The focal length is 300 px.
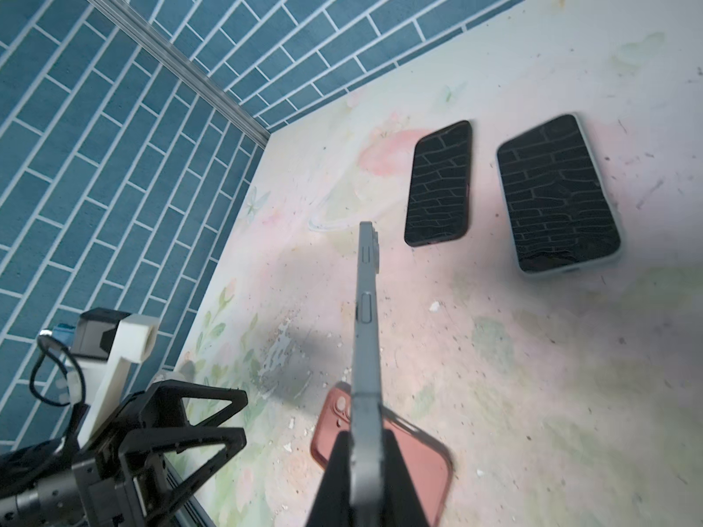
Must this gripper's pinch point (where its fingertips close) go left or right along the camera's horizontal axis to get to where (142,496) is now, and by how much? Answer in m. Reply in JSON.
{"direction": "left", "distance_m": 0.135}

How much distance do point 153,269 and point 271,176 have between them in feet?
1.043

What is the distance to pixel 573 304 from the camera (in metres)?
0.226

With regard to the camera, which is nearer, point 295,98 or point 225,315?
point 225,315

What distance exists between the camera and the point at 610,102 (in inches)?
10.64

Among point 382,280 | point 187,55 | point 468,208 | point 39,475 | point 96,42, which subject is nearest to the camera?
point 39,475

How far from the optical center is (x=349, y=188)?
483mm

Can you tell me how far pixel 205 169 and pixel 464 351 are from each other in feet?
2.351

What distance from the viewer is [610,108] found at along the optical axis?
0.268 metres

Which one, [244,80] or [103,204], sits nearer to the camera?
[103,204]

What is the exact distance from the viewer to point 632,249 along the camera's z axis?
0.707 ft

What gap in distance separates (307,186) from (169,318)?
42.3 centimetres

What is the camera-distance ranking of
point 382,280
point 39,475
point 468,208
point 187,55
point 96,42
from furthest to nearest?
point 187,55 → point 96,42 → point 382,280 → point 468,208 → point 39,475

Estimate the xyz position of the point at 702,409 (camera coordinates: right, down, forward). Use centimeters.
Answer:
(20.8, 8.0, 16.4)

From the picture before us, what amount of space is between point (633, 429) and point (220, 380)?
52.1 cm

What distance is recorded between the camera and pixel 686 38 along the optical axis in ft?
0.827

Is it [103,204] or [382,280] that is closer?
[382,280]

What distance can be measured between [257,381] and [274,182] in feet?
1.343

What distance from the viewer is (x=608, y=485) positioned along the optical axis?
0.176 metres

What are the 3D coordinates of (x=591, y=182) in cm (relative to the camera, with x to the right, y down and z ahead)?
(19.8, -6.3, 24.1)

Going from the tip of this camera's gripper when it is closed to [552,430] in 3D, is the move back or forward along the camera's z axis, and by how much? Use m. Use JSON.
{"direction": "forward", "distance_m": 0.112}

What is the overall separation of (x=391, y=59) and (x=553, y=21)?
0.260 m

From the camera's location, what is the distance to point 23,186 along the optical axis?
527mm

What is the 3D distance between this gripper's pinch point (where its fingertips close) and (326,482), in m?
0.024

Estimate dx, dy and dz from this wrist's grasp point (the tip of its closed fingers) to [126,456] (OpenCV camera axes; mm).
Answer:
(-144, 60, 96)

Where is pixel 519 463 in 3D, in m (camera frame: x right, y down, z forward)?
(0.123, 0.137, 0.208)

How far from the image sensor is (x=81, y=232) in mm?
577
